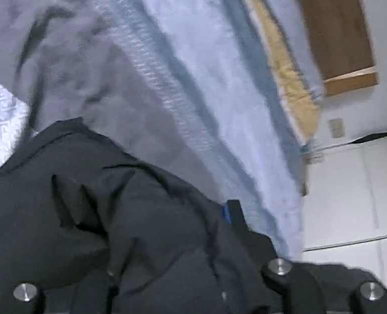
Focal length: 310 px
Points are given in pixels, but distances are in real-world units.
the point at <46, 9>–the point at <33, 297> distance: 24.5 centimeters
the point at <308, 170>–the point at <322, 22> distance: 103.7 centimeters
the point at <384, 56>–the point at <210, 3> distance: 139.2 centimeters
